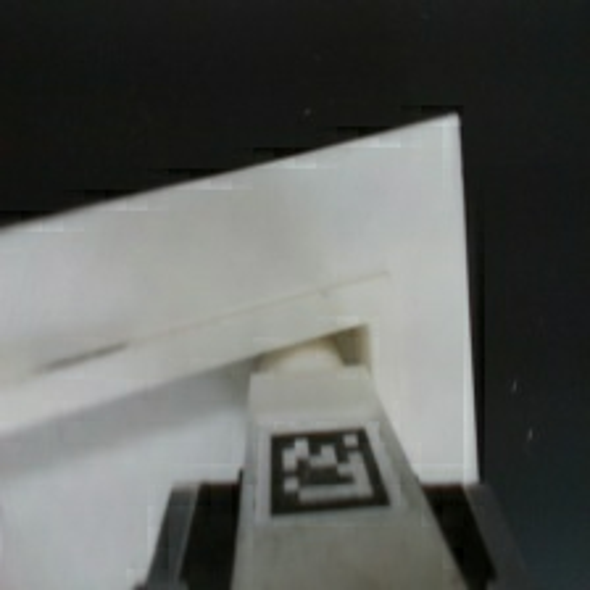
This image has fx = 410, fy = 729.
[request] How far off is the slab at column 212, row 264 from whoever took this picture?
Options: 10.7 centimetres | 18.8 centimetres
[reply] 10.7 centimetres
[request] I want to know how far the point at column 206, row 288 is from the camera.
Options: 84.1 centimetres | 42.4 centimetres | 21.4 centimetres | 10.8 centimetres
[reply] 10.8 centimetres
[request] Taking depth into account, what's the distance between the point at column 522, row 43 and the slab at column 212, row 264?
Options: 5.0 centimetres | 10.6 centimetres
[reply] 10.6 centimetres
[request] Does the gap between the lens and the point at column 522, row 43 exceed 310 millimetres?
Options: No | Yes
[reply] No
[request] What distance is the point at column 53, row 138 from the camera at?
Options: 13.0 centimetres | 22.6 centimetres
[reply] 13.0 centimetres
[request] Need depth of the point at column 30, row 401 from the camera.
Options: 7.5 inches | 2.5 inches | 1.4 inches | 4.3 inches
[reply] 4.3 inches
